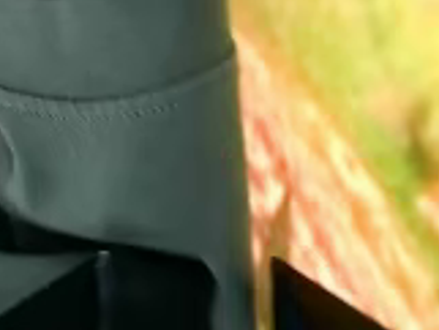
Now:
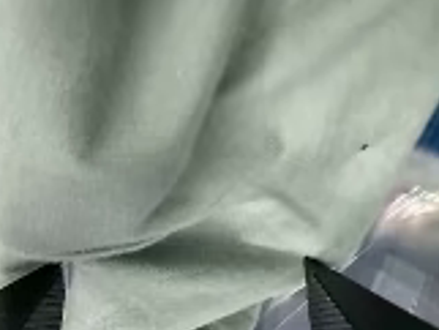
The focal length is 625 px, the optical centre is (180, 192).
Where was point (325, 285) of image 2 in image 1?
on the gripper
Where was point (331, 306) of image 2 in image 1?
on the gripper
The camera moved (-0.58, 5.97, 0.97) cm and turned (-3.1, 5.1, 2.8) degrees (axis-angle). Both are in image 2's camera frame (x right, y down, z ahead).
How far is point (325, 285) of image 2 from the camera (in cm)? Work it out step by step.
Same point in image 1: it moves with the camera, so can't triangulate
Depth by eye ≈ 14.8 cm
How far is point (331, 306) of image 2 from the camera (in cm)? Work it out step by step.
Same point in image 1: it moves with the camera, so can't triangulate
Depth by eye ≈ 14.4 cm
